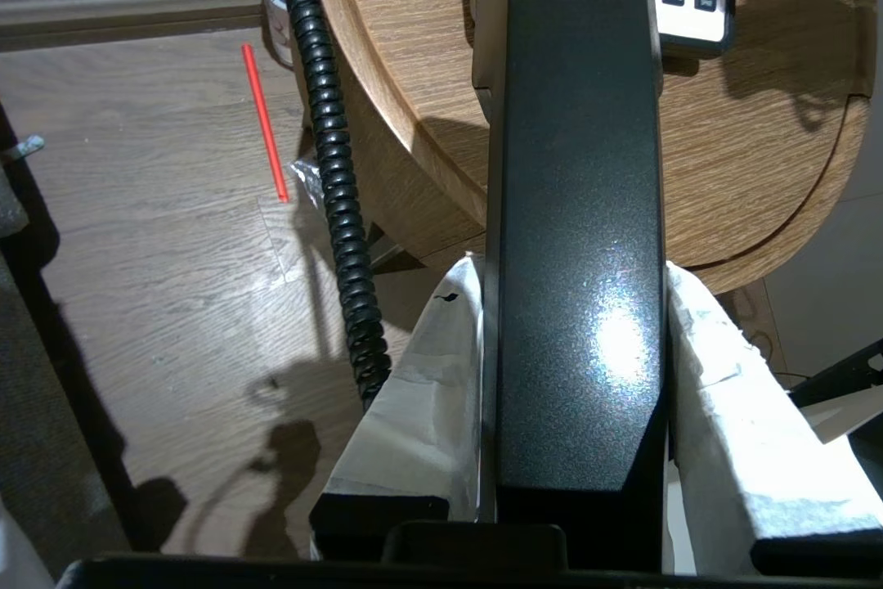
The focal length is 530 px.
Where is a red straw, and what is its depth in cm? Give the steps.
Location: (265, 123)
Opposite edges: (245, 43), (284, 202)
Apparent size = √((284 - 245)² + (202 - 43)²) = 164 px
Real size ≈ 24.2 cm
Distance = focal length · real size / apparent size = 530 · 24.2 / 164 = 78.2 cm
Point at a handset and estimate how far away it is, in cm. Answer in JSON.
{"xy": [576, 246], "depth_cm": 10.1}
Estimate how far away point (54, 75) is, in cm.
68.8
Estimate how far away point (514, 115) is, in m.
0.11
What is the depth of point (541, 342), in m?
0.10
